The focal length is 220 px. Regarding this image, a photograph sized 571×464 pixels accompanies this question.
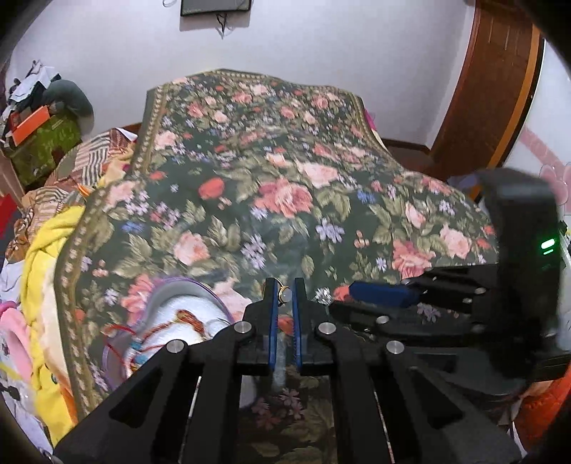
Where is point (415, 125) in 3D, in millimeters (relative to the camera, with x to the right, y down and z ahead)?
(1263, -1027, 1705)

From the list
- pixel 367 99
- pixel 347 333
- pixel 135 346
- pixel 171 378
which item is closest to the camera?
pixel 171 378

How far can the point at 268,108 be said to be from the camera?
53.9 centimetres

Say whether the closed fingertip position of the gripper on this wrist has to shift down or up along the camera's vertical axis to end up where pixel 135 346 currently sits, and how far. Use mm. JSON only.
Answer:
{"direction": "down", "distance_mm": 41}

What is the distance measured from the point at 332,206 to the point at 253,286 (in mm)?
113

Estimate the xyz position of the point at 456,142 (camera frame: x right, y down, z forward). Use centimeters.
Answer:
(155.1, -80.2, 143.2)

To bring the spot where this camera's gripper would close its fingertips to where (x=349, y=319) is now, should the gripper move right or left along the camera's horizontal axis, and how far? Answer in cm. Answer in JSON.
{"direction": "right", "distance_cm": 4.1}

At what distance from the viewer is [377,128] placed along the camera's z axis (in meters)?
1.673

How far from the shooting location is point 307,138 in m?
0.408

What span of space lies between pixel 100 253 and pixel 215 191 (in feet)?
0.467

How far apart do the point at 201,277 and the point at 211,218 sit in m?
0.060

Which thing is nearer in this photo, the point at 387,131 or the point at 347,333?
the point at 347,333

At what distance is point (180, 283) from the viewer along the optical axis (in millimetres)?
139

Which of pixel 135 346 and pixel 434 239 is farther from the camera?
pixel 434 239

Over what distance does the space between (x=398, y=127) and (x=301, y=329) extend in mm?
2174

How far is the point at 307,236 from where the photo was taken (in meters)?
0.202

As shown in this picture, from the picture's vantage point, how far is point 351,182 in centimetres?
26.6

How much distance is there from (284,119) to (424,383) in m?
0.608

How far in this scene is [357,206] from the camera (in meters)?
0.232

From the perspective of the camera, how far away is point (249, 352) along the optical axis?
70 mm

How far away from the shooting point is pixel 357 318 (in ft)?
0.403

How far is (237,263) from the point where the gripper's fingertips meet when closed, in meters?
0.075

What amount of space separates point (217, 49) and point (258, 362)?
58.29 inches

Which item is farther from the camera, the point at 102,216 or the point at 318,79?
the point at 318,79

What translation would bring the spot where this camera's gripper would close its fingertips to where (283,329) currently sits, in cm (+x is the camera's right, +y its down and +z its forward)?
(-0.2, 4.3, 2.8)

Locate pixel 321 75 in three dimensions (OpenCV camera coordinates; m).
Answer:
(0.238, -1.069, 1.227)

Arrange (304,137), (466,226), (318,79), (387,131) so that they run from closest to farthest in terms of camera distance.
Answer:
(466,226) < (304,137) < (318,79) < (387,131)
